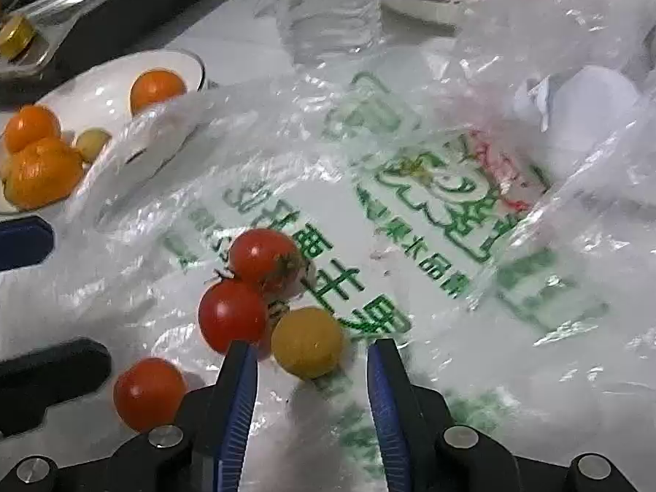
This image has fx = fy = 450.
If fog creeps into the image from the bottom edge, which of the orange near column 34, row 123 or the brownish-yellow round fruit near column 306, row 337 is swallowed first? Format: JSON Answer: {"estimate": "the brownish-yellow round fruit"}
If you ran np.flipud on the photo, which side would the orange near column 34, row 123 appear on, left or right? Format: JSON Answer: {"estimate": "left"}
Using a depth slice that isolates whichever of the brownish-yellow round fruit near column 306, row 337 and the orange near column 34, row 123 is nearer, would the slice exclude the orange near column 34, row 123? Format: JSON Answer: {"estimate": "yes"}
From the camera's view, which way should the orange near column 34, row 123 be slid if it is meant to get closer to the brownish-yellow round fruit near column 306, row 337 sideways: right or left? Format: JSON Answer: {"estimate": "right"}
